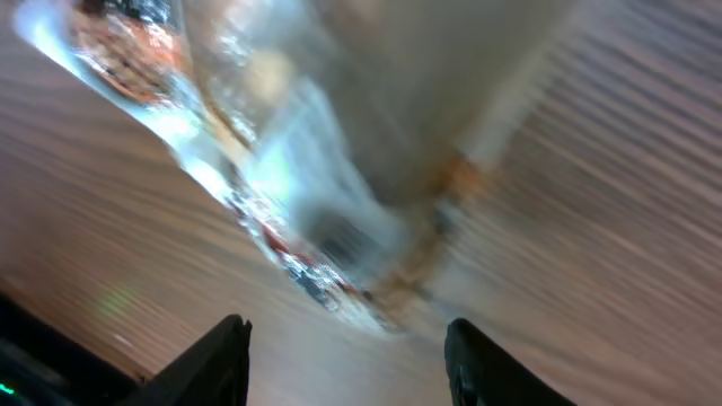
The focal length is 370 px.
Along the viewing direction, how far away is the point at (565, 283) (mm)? Approximately 122 mm
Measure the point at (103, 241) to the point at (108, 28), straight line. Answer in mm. Approximately 122 mm
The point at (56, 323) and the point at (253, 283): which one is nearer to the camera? The point at (253, 283)
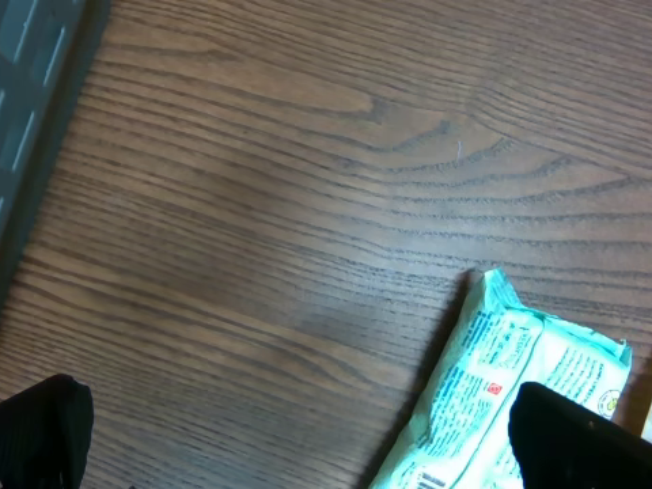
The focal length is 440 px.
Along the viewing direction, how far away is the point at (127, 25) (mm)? Approximately 218 mm
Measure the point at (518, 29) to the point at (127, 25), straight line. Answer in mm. Approximately 199 mm
